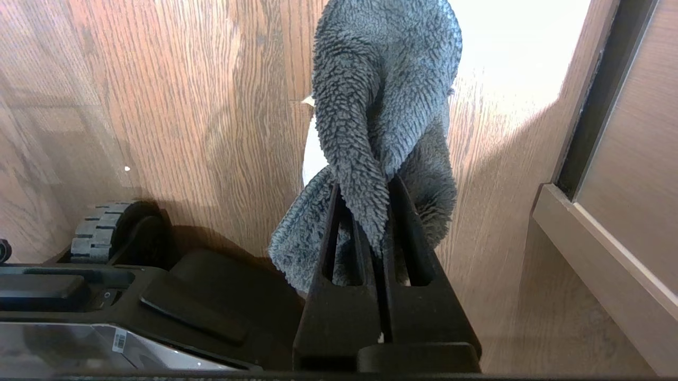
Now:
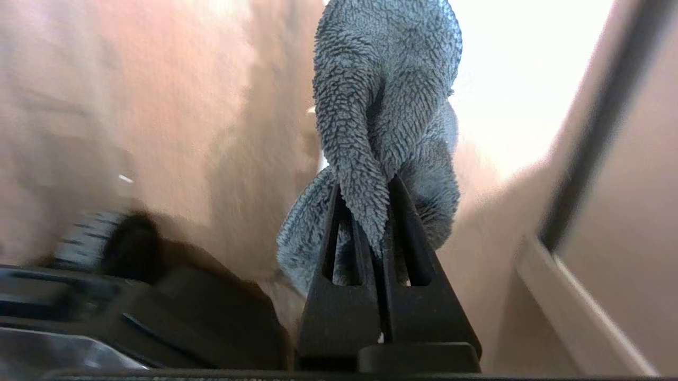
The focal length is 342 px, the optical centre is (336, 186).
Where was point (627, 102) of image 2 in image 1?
[647, 26]
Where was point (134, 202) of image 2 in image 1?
[140, 191]
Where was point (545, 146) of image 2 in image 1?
[557, 87]
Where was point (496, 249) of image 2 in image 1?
[511, 201]
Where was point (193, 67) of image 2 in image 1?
[177, 45]
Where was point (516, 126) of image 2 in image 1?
[524, 68]
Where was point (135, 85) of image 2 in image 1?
[121, 71]
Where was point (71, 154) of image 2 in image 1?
[70, 150]
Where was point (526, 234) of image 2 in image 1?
[542, 183]
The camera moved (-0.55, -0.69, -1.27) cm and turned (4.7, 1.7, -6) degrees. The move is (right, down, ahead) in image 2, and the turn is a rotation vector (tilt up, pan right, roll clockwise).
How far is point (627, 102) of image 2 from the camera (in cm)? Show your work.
Same point in image 1: (647, 26)
Lens distortion: too large to triangulate
Depth by eye ≈ 37.4 cm
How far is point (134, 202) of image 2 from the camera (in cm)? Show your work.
Same point in image 1: (140, 191)
Lens distortion: small
With the camera's turn undone = (140, 191) rotated by (-4.7, -1.7, 6) degrees = (125, 198)
Parallax in x = 125 - 134 = -9 px, too small to triangulate
Depth by eye ≈ 52.4 cm
